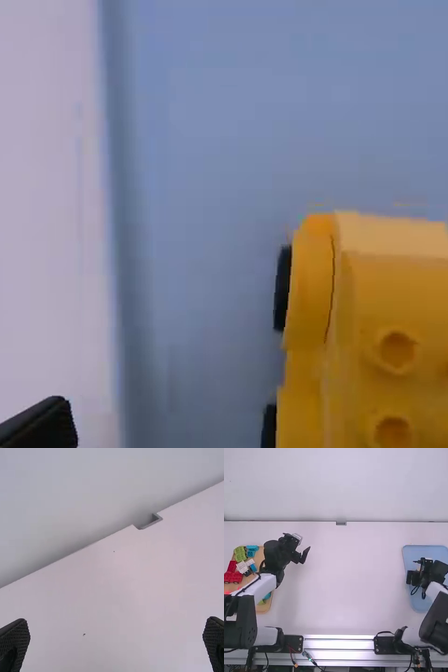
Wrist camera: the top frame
Query: how far left-right is the yellow taxi @ (402, 409) relative to the hand
Result: The left-right offset of the yellow taxi @ (402, 409) with respect to the end effector is 0.023 meters to the right.
Query: In the eye-in-hand camera, how far vertically is the yellow taxi @ (402, 409) from the gripper's approach line?
Result: In the gripper frame, the vertical correction needed to align with the yellow taxi @ (402, 409) is 0.014 meters up.
